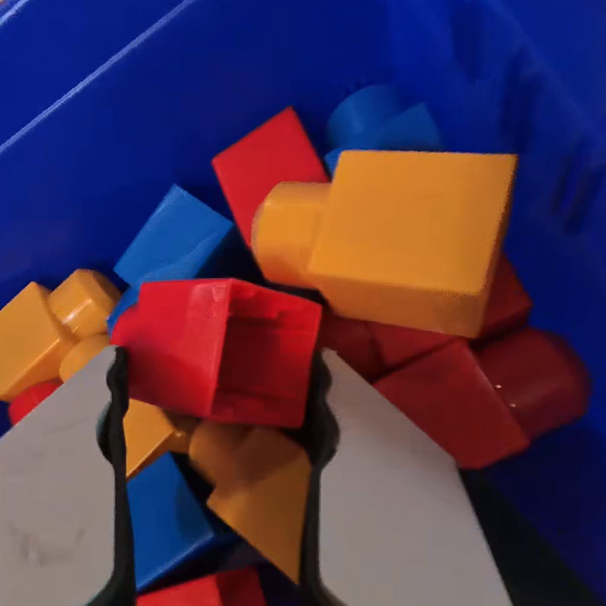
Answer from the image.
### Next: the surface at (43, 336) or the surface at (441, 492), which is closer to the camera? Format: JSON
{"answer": "surface at (441, 492)"}

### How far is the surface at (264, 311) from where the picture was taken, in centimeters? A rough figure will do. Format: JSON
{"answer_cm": 13}

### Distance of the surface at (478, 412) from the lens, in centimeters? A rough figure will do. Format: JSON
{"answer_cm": 14}

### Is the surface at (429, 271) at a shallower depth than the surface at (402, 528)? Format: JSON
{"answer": false}

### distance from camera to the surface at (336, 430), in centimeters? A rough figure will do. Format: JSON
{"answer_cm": 10}

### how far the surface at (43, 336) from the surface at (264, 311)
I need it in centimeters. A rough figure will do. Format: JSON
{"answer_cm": 11}

